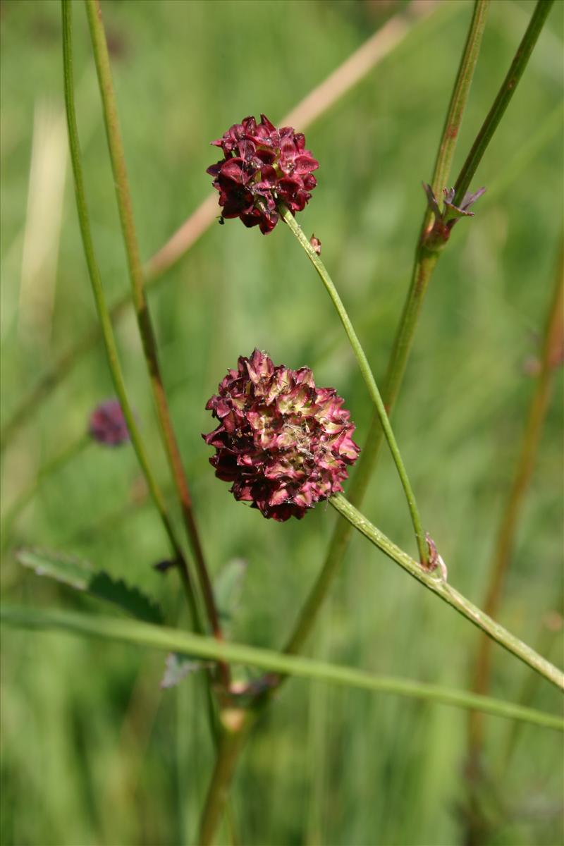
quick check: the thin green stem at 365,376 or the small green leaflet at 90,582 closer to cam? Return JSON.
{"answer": "thin green stem"}
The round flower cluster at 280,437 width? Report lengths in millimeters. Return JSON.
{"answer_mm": 17}
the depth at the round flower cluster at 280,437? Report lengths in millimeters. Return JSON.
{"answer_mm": 135}
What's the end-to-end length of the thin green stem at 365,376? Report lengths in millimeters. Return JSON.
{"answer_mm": 40}
